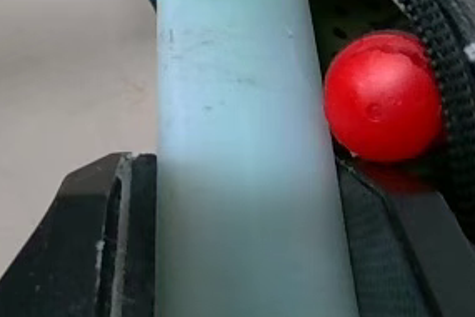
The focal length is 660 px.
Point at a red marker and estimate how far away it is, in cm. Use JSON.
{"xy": [380, 89], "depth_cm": 9.0}
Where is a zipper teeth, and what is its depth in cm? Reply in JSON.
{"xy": [465, 162], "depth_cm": 9.2}
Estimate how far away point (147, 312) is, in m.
0.069
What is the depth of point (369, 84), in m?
0.091
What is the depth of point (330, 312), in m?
0.078
